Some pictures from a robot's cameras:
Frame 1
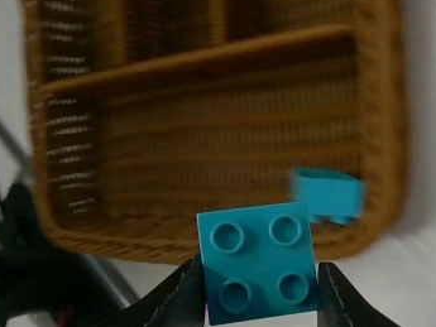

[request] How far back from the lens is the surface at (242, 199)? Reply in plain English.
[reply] 35.9 cm.
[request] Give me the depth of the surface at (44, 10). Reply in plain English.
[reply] The surface at (44, 10) sits about 42.4 cm away.
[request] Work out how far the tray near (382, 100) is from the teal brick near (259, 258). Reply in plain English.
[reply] I get 14.3 cm.
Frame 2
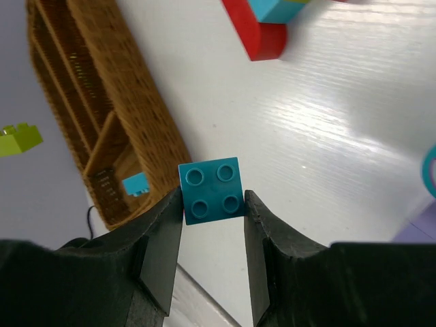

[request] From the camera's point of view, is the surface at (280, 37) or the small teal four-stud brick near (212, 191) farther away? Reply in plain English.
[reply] The surface at (280, 37) lies farther out.
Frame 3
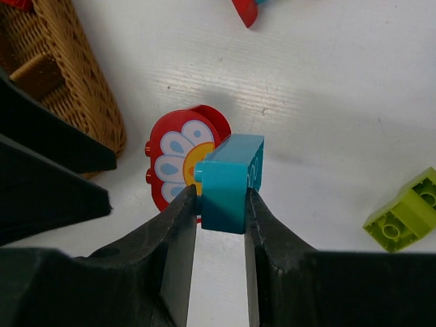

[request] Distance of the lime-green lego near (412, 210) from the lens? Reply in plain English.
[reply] It's 23.5 cm away.
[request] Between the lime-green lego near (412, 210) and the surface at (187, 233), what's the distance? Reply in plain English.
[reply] I get 20.1 cm.
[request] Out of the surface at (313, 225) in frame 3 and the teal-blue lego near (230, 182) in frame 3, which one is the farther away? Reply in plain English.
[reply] The surface at (313, 225) in frame 3 is more distant.
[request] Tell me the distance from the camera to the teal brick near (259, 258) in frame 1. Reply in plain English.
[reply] Somewhere near 13.7 cm.
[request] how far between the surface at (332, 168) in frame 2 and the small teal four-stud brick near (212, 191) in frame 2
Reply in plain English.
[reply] About 10.6 cm, straight-line.
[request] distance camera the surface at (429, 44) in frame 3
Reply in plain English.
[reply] Approximately 25.8 cm.
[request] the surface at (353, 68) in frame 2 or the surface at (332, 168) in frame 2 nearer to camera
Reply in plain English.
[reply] The nearer one is the surface at (353, 68) in frame 2.
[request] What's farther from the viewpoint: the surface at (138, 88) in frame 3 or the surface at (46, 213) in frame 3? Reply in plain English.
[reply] The surface at (138, 88) in frame 3, by depth.
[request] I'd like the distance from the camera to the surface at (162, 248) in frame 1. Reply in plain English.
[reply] That's 33.8 cm.
